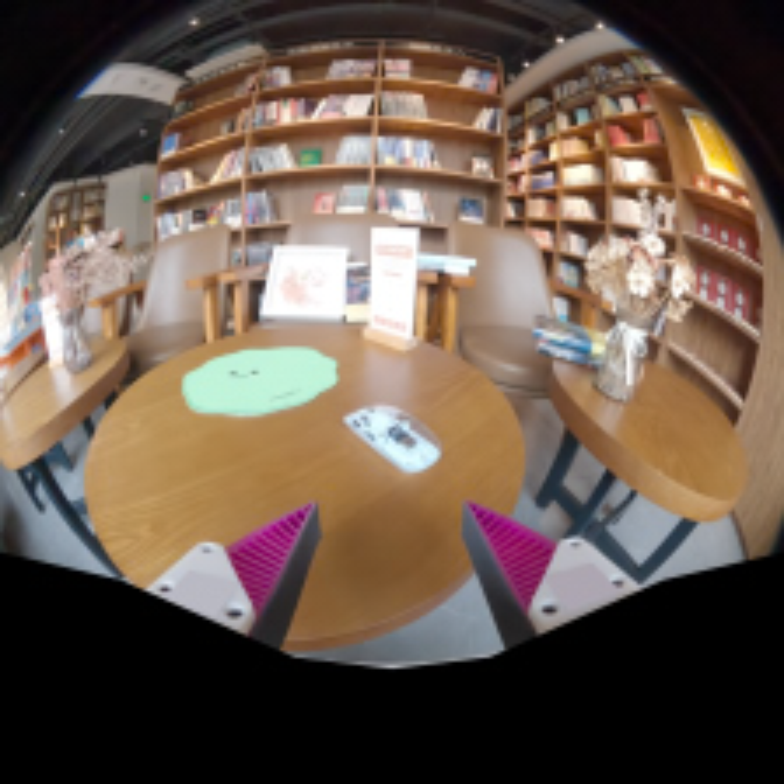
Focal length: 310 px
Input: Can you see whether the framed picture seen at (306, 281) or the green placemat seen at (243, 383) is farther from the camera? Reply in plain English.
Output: The framed picture is further away.
